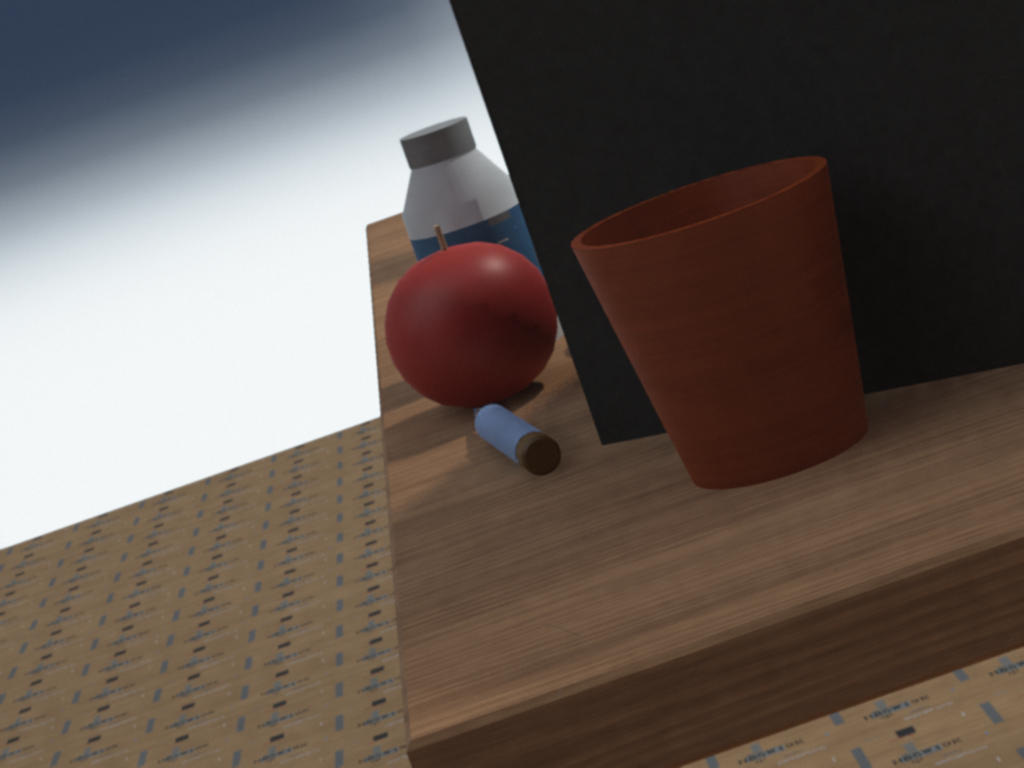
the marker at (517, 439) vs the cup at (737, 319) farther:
The marker.
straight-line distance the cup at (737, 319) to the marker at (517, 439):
14.5 centimetres.
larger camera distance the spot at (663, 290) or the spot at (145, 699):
The spot at (145, 699).
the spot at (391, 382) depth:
108.8 centimetres.
